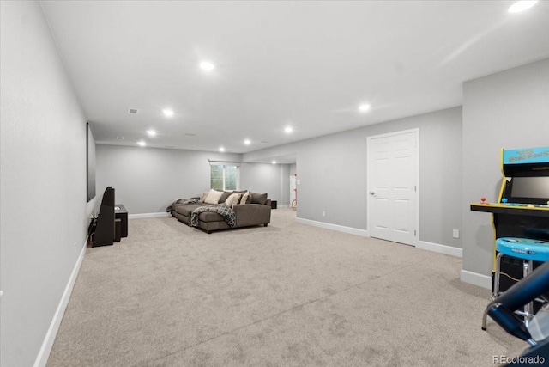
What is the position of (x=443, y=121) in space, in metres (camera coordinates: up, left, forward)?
(1.01, -2.75, 4.21)

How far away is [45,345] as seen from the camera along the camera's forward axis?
1664 millimetres

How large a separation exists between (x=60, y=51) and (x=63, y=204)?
1405 mm

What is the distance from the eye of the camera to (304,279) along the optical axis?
118 inches

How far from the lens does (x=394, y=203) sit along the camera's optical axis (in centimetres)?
491

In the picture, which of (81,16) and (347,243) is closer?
(81,16)

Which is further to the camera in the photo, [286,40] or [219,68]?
[219,68]

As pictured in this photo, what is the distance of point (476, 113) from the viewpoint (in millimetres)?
2900

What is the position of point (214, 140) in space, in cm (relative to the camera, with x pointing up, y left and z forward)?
(121, 171, 729)

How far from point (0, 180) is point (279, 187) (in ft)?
34.2

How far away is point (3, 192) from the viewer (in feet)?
3.65

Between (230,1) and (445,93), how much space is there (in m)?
3.12

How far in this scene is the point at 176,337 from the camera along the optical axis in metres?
1.90

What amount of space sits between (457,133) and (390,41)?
2.62 meters

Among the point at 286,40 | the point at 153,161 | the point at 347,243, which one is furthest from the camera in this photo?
the point at 153,161

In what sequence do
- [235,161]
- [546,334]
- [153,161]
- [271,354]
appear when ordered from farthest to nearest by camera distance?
[235,161], [153,161], [271,354], [546,334]

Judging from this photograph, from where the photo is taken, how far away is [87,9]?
71.2 inches

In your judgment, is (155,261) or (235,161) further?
(235,161)

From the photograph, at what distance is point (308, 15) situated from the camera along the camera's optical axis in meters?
1.88

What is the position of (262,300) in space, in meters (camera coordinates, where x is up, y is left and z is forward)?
(-1.12, 0.12, 2.48)

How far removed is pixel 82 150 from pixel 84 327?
302 cm

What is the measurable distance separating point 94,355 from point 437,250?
15.2 ft

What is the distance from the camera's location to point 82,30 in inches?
81.3
